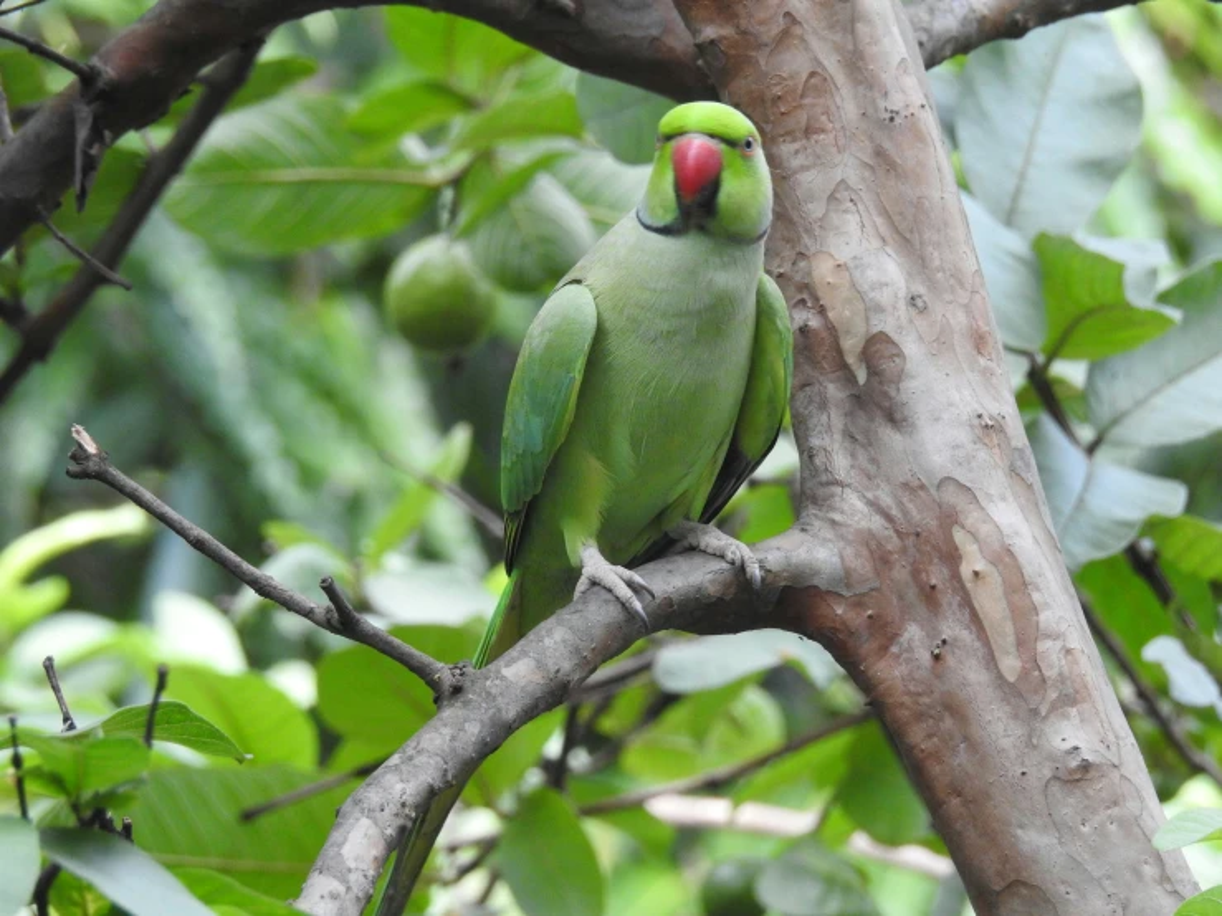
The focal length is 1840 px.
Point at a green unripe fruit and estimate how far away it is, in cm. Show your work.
Pixel: (439, 295)
Edges: (409, 247), (470, 344)
Span in pixels = sqrt((470 - 409)^2 + (344 - 247)^2) = 115 px
True span: about 4.9 cm
Depth = focal length * true span / span in pixels = 1840 * 4.9 / 115 = 78.4 cm
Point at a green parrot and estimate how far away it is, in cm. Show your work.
Pixel: (640, 394)
Edges: (402, 896), (746, 123)
Span in pixels = sqrt((746 - 402)^2 + (896 - 123)^2) = 846 px
True span: about 28.6 cm
Depth = focal length * true span / span in pixels = 1840 * 28.6 / 846 = 62.2 cm
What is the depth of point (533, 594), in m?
0.68
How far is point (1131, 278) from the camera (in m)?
0.64
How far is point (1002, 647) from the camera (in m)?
0.54
